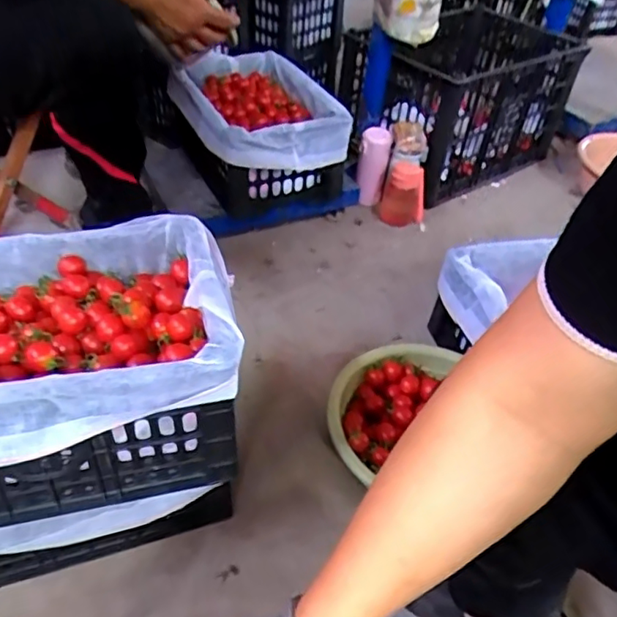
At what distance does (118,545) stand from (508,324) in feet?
1.930

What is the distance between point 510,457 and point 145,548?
1.785 ft

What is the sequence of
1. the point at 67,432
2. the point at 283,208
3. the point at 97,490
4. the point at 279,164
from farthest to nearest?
the point at 283,208 > the point at 279,164 > the point at 97,490 > the point at 67,432

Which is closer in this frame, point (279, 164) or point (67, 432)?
point (67, 432)

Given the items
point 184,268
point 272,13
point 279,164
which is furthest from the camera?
point 272,13

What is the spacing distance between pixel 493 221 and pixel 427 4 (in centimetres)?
57.2

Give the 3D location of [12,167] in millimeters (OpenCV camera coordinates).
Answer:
(-558, -266, 1081)

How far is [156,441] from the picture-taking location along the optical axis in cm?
53.8

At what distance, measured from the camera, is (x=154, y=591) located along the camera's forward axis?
66.6 centimetres

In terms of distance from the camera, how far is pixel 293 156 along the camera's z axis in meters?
1.051

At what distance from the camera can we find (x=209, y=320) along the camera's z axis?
0.527 metres

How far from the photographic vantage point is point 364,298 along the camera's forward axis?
1.107 meters

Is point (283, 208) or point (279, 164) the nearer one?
point (279, 164)

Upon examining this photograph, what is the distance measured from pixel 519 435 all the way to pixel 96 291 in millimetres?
449

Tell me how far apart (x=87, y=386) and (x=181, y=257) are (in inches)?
8.97

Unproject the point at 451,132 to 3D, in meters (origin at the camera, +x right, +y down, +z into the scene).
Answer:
(0.313, -0.385, 1.281)

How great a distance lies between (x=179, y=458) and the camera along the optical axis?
0.569 meters

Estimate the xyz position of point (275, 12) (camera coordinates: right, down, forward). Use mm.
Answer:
(-82, -733, 1448)

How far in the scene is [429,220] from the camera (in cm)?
132.0

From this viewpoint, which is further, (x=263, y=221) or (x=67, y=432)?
(x=263, y=221)

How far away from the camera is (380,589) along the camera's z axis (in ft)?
1.076

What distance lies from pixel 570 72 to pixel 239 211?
925mm

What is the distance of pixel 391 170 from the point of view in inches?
50.91
